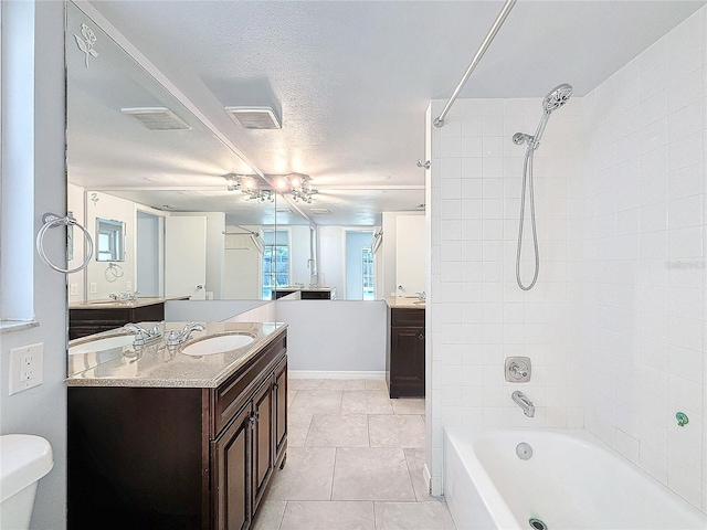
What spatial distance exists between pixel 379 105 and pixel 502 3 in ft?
3.03

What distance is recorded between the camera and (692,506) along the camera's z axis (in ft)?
4.58

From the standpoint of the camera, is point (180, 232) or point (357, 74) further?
point (180, 232)

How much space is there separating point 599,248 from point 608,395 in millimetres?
769

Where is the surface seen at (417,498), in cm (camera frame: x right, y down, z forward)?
(36, 132, 206)

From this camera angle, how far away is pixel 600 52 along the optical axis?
1.66m

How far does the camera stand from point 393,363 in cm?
353

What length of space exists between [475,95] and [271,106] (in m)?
1.18

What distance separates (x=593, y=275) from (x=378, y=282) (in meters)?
2.50

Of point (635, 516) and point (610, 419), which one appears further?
point (610, 419)

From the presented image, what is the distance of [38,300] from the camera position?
1.15m

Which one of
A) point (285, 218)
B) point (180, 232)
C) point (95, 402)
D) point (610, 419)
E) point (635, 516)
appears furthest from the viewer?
point (285, 218)

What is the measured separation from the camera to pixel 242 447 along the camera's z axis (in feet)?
5.26

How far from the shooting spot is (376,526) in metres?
1.84

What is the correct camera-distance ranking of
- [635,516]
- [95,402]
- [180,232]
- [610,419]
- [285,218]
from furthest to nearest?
[285,218]
[180,232]
[610,419]
[635,516]
[95,402]

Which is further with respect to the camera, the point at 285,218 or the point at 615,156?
the point at 285,218

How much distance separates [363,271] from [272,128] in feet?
7.37

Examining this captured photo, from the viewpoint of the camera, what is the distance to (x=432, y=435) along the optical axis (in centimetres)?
211

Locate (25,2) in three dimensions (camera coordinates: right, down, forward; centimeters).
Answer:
(-101, -81, 112)

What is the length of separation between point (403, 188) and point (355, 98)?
6.68 ft

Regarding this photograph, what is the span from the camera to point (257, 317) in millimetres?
3531

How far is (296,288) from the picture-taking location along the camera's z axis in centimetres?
422

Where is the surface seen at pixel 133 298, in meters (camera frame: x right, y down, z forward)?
(-1.10, 0.17, 1.82)
